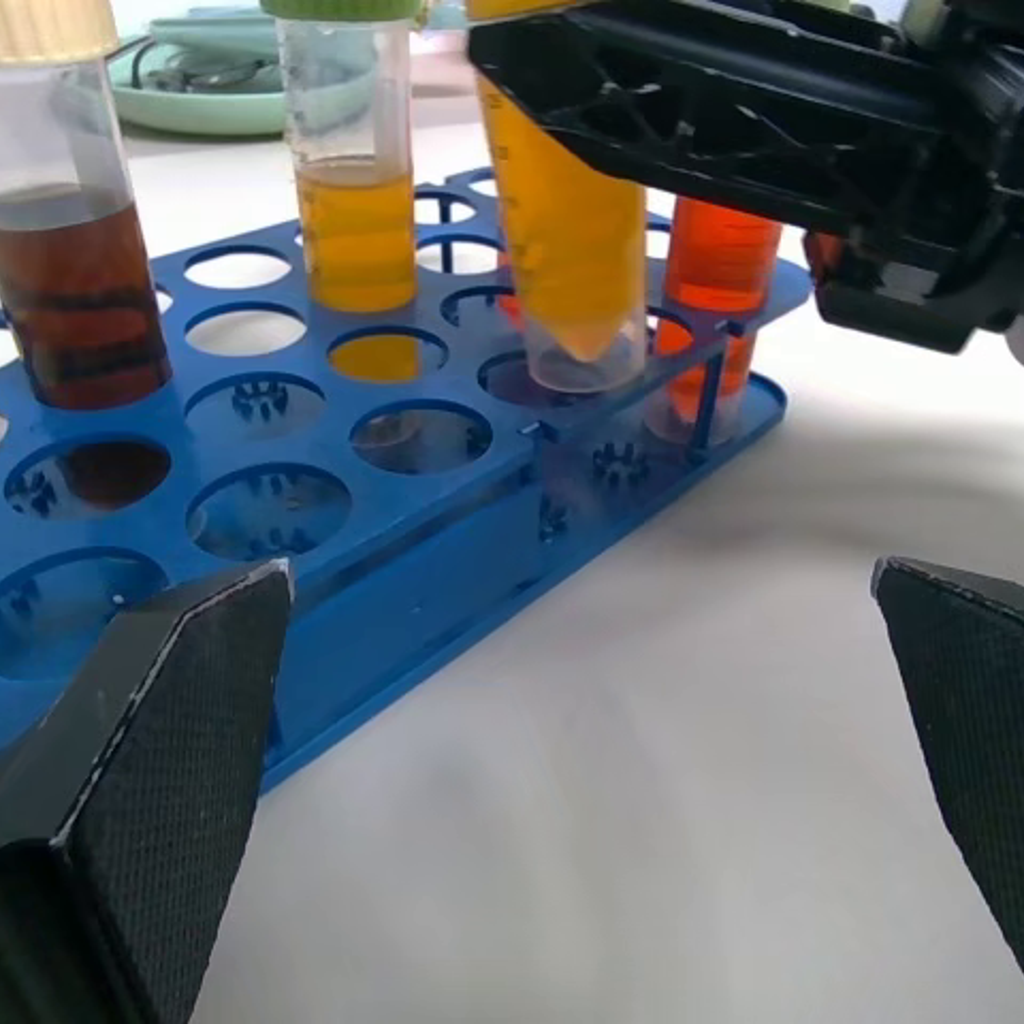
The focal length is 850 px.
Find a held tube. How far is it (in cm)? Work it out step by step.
Pixel: (560, 237)
Edge pixels: (506, 241), (643, 218)
Apparent size = √((643 − 506)² + (241 − 218)²) = 139 px
Actual size ≈ 2.8 cm
Depth = focal length × actual size ÷ apparent size = 850 × 2.8 ÷ 139 = 17.1 cm
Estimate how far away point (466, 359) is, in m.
0.190
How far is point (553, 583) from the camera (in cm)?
19.3
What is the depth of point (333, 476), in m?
0.153
